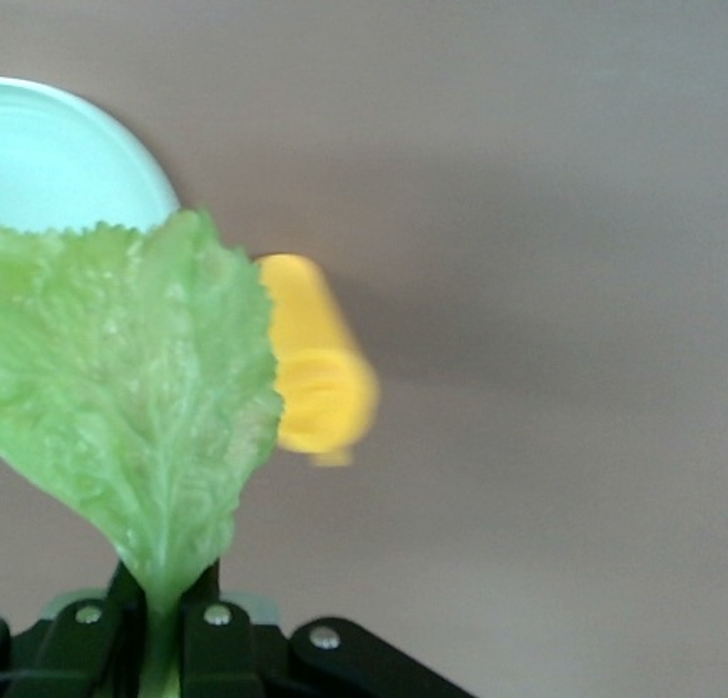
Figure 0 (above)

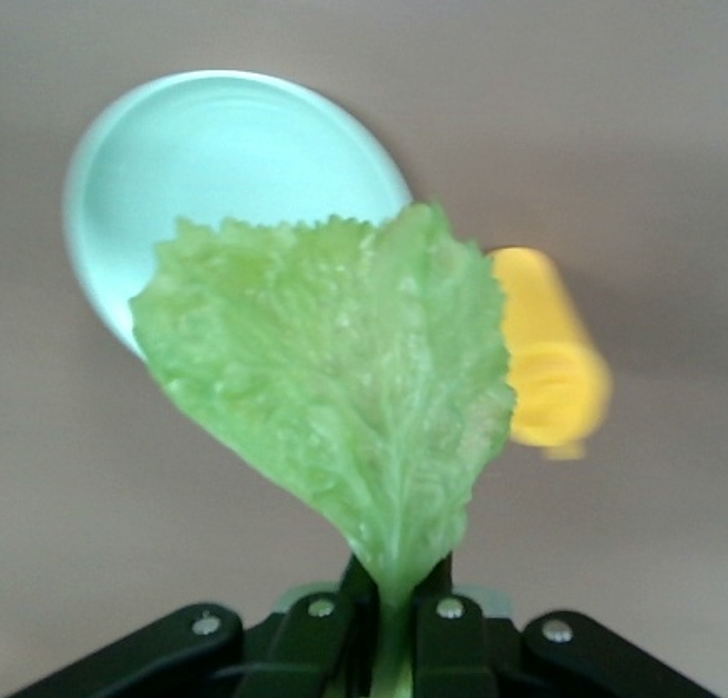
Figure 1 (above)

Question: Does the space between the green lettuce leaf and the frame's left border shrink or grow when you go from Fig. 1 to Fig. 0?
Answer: shrink

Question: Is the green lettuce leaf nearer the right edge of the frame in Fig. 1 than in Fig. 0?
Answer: yes

